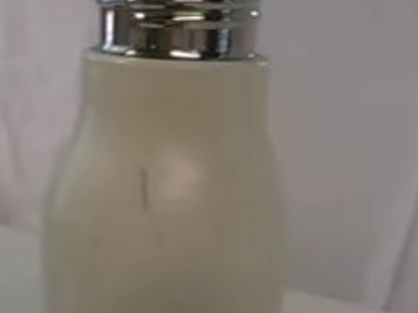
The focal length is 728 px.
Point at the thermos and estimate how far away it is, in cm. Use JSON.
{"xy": [164, 308], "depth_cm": 17.2}
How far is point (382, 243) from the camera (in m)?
0.571
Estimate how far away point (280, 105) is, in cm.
57.7
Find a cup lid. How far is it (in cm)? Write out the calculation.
Pixel: (179, 8)
Endpoints: (100, 5), (258, 11)
Apparent span = sqrt((258 - 100)^2 + (11 - 5)^2) = 158 px
Actual span: about 3.7 cm
Distance from the camera = focal length * actual span / apparent span = 728 * 3.7 / 158 = 17.0 cm
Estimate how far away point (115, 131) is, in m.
0.170
